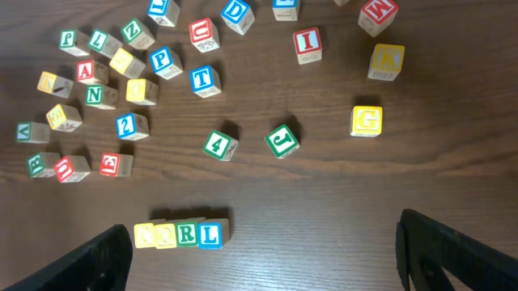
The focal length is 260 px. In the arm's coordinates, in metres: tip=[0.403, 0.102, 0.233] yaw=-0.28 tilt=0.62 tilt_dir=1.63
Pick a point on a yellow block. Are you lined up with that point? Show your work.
Yellow block: pixel (164, 229)
Spot straight below the gripper: (302, 201)
Offset right in the image ≈ -0.172 m
Offset up in the image ≈ -0.037 m
Image right, in the arm's axes = (cos(yaw), sin(yaw)) = (cos(-0.28), sin(-0.28)) = (0.961, -0.276)
Image up, in the arm's axes = (-sin(yaw), cos(yaw)) = (0.276, 0.961)
Move = offset right × image right + offset up × image up = -0.172 × (0.961, -0.276) + (-0.037) × (0.276, 0.961) = (-0.176, 0.012) m
New position = tip + move = (0.403, 0.102) + (-0.176, 0.012) = (0.227, 0.114) m
Distance to move = √((-0.176)² + 0.012²) = 0.176 m
Lined up (within 0.02 m)? 0.176 ≥ 0.02, so no
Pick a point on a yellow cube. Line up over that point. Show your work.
Yellow cube: pixel (366, 114)
Spot straight below the gripper: (302, 201)
Offset right in the image ≈ 0.075 m
Offset up in the image ≈ 0.098 m
Image right, in the arm's axes = (cos(yaw), sin(yaw)) = (cos(-0.28), sin(-0.28)) = (0.961, -0.276)
Image up, in the arm's axes = (-sin(yaw), cos(yaw)) = (0.276, 0.961)
Move = offset right × image right + offset up × image up = 0.075 × (0.961, -0.276) + 0.098 × (0.276, 0.961) = (0.099, 0.073) m
New position = tip + move = (0.403, 0.102) + (0.099, 0.073) = (0.502, 0.175) m
Distance to move = √(0.099² + 0.073²) = 0.123 m
Lined up to begin with (within 0.02 m)? 0.123 ≥ 0.02, so no
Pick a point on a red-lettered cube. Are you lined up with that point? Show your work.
Red-lettered cube: pixel (116, 162)
Spot straight below the gripper: (302, 201)
Offset right in the image ≈ -0.249 m
Offset up in the image ≈ 0.049 m
Image right, in the arm's axes = (cos(yaw), sin(yaw)) = (cos(-0.28), sin(-0.28)) = (0.961, -0.276)
Image up, in the arm's axes = (-sin(yaw), cos(yaw)) = (0.276, 0.961)
Move = offset right × image right + offset up × image up = -0.249 × (0.961, -0.276) + 0.049 × (0.276, 0.961) = (-0.226, 0.116) m
New position = tip + move = (0.403, 0.102) + (-0.226, 0.116) = (0.177, 0.218) m
Distance to move = √((-0.226)² + 0.116²) = 0.254 m
Lined up (within 0.02 m)? 0.254 ≥ 0.02, so no
